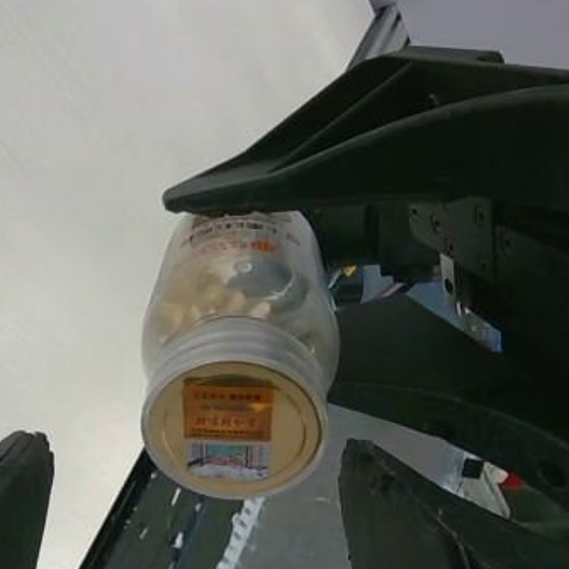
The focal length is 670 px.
(1) Camera distance of the bottle?
Solution: 14.3 centimeters
(2) Planning a pinch grasp: is the bottle narrower than the 3 centimeters finger gap? Return a boolean.
Solution: False
